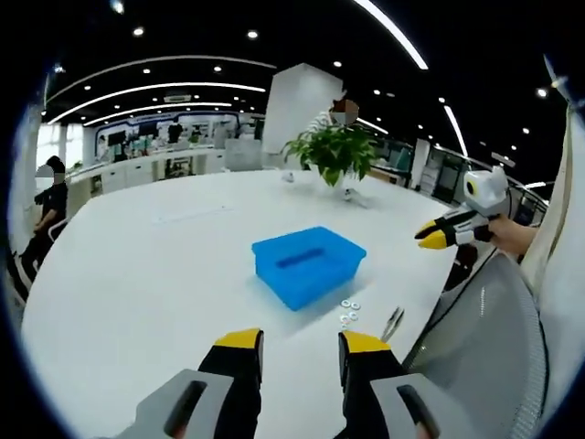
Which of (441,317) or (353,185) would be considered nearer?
(441,317)

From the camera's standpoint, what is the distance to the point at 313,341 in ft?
0.729

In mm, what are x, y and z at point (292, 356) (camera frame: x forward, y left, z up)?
(199, 13, -140)

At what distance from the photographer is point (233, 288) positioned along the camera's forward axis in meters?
0.283

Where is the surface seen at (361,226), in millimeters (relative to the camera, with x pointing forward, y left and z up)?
(580, -180, 37)

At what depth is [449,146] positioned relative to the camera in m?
3.977

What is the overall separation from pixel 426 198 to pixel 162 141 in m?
5.546

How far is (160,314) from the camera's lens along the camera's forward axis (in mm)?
203

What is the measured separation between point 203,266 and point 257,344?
277mm

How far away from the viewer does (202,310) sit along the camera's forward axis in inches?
9.12

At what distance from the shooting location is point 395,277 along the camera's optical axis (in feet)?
1.203

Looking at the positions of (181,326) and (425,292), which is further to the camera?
(425,292)

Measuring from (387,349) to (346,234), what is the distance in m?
0.447

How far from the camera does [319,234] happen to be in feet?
1.305

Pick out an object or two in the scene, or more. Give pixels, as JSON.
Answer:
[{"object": "tabletop", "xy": [138, 274]}]

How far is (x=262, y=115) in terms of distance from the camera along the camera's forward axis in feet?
14.286

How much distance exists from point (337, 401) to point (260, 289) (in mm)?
201

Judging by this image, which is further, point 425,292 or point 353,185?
point 353,185
